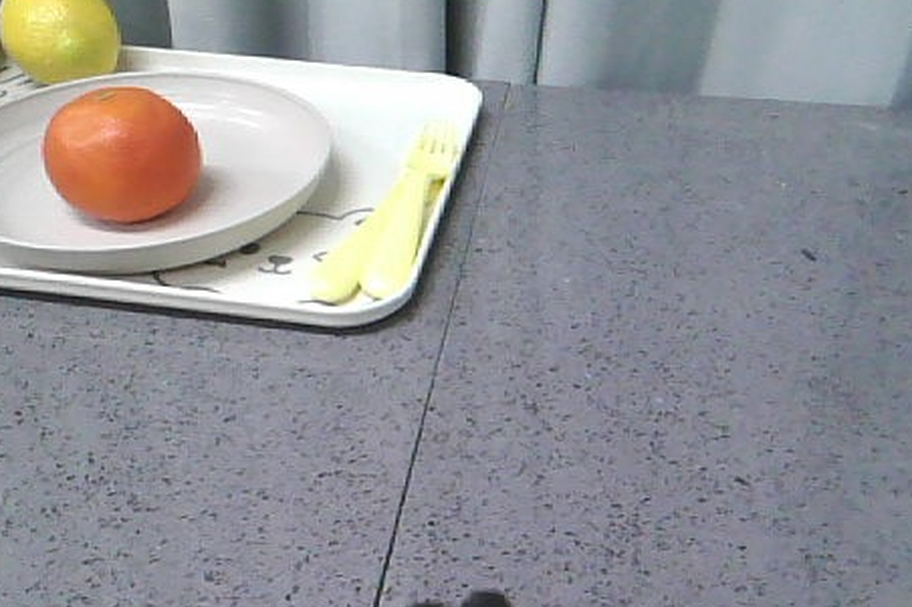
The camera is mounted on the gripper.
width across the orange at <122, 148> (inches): 2.8
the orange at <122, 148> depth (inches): 18.2
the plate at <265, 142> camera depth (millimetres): 575
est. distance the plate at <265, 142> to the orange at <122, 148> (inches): 5.0
